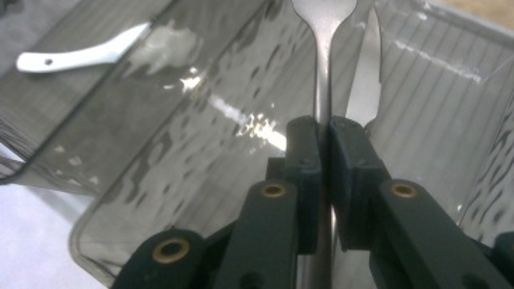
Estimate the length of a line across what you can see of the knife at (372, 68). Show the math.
Real span ≈ 1.7 cm
Edge pixels: (358, 65), (381, 71)
Span in pixels = √((381 − 358)² + (71 − 65)²) = 24 px
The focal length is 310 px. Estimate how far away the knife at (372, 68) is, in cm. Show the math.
Distance from the camera = focal length × real span / span in pixels = 310 × 1.7 / 24 = 22.0 cm
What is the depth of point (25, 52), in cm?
24.6
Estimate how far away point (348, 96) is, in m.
0.22
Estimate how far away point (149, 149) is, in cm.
13.5
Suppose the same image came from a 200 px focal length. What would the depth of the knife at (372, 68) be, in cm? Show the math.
Distance from the camera = focal length × real span / span in pixels = 200 × 1.7 / 24 = 14.2 cm
